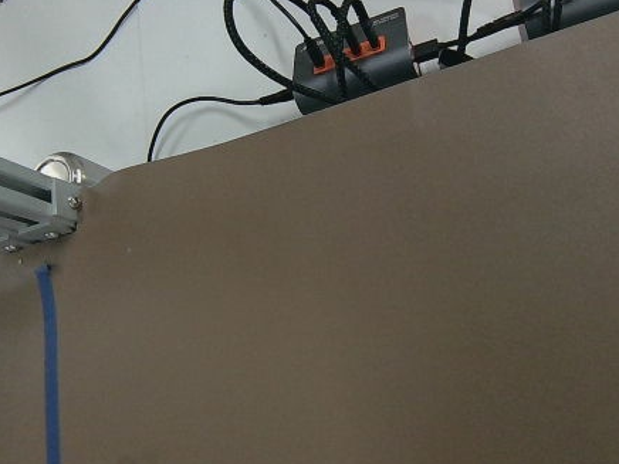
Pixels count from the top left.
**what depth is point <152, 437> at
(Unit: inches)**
Approximately 15.6 in.

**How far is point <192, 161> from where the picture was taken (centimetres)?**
Estimated at 42.5 cm.

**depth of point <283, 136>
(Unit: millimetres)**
404 mm, roughly.

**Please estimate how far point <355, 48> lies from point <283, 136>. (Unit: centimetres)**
It comes to 11.6 cm.

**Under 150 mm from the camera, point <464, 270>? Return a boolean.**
False

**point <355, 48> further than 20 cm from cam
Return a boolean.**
True

